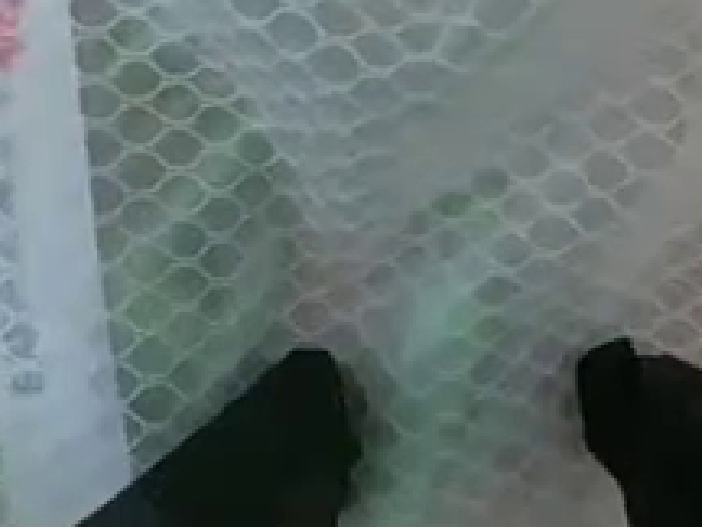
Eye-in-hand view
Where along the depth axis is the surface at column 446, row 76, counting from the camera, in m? 0.104 m
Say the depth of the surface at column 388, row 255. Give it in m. 0.108 m
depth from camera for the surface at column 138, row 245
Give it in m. 0.109 m
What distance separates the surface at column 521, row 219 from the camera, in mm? 107 mm
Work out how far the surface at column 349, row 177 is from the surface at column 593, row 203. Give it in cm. 2.5 cm
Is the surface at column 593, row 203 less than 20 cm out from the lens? Yes
